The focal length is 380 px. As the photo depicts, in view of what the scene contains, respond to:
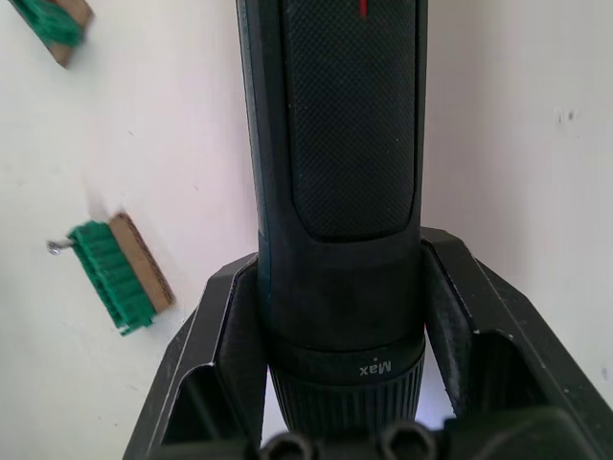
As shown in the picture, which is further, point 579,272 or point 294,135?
point 579,272

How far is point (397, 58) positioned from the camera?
0.06 meters

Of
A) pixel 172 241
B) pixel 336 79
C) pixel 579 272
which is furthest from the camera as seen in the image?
pixel 172 241

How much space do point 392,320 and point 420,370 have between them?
19 mm

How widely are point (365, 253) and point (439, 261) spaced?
0.052ft

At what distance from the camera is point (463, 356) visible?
6.4 centimetres

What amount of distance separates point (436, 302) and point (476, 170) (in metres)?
0.04

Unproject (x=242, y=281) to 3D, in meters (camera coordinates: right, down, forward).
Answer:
(-0.013, 0.011, 0.078)

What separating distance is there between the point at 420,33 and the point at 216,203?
0.09m

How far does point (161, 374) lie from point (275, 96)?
51 mm

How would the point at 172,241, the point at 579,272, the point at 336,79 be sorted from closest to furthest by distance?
the point at 336,79, the point at 579,272, the point at 172,241

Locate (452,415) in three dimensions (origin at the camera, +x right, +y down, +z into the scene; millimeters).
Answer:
(41, 54, 106)

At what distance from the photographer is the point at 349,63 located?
61 millimetres

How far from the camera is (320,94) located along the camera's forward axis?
63 mm

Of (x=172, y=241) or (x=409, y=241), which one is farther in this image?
(x=172, y=241)

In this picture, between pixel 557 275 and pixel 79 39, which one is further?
pixel 79 39

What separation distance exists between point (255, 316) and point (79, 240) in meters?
0.09

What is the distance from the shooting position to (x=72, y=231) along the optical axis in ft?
0.45

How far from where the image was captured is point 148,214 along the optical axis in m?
0.14

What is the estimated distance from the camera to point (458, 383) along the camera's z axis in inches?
2.64

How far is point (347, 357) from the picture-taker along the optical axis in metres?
0.08

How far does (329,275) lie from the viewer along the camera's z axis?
2.82 inches

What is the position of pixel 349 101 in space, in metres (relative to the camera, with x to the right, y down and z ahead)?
(0.007, -0.021, 0.063)
